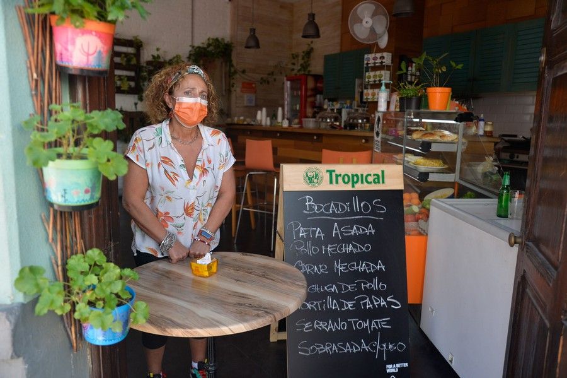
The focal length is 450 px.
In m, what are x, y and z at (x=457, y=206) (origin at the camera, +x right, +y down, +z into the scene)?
(0.99, 0.10, 2.55)

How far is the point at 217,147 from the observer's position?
207cm

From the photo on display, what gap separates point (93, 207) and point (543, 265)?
4.17 feet

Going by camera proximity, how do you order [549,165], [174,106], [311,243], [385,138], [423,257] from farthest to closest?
[385,138] → [423,257] → [311,243] → [174,106] → [549,165]

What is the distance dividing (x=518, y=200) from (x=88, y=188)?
1984 millimetres

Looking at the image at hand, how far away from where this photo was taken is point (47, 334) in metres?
1.10

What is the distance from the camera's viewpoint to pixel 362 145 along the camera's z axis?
4824 millimetres

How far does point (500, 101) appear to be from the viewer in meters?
6.57

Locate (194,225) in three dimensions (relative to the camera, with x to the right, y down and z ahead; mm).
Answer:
(-395, 162, 1995)

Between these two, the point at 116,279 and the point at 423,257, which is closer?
the point at 116,279

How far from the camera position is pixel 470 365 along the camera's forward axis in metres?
2.22

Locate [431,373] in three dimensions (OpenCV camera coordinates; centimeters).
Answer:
(81, 101, 247)

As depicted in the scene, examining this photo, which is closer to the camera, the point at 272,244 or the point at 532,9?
the point at 272,244

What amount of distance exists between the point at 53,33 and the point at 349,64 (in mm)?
7439

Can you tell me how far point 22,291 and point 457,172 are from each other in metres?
2.57

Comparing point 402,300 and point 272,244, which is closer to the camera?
point 402,300

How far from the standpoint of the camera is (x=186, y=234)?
1981 mm

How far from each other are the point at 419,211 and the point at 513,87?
400 cm

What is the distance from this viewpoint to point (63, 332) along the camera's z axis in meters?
1.16

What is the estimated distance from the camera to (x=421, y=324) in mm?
2875

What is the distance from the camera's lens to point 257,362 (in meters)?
2.58

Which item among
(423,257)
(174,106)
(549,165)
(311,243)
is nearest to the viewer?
(549,165)

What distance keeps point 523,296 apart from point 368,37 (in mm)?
4484
